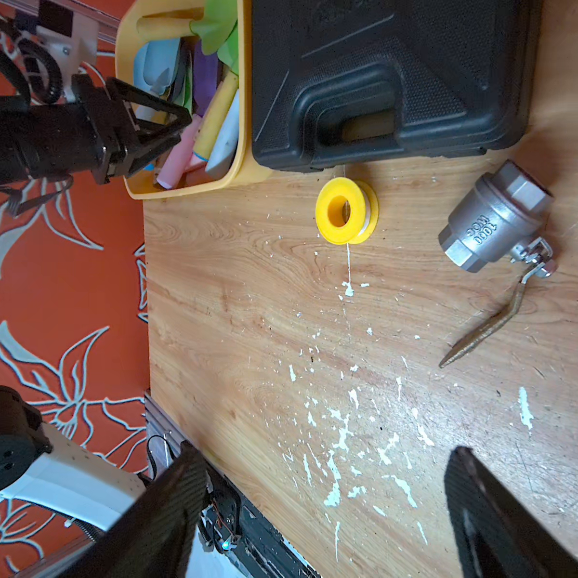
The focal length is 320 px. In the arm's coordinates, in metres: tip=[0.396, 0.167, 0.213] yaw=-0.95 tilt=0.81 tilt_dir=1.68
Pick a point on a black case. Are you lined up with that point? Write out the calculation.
Black case: at (417, 71)
Spot straight below the gripper: (506, 335)
Offset right in the image ≈ -0.043 m
Offset up in the image ≈ 0.162 m
Image right, in the arm's axes = (cos(yaw), sin(yaw)) = (cos(-0.95), sin(-0.95)) = (0.582, -0.813)
Image up, in the arm's axes = (-sin(yaw), cos(yaw)) = (0.813, 0.582)
Move = offset right · image right + offset up · image up = -0.043 · (0.582, -0.813) + 0.162 · (0.813, 0.582) = (0.107, 0.129) m
Target = tip + move = (0.396, 0.167) + (0.107, 0.129) = (0.503, 0.296) m
Distance to move = √(0.107² + 0.129²) = 0.168 m
Lined up (within 0.02 m)? 0.168 ≥ 0.02, so no
